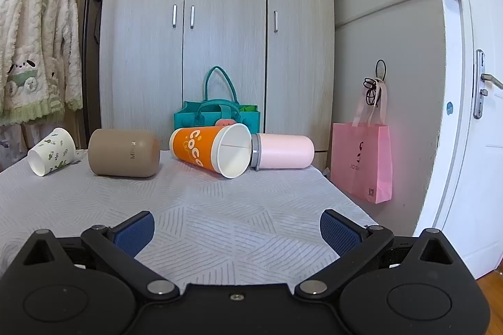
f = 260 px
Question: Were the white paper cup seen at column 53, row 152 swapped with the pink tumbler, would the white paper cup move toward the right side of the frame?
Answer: Yes.

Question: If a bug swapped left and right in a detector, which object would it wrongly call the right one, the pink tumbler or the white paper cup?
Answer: The white paper cup.

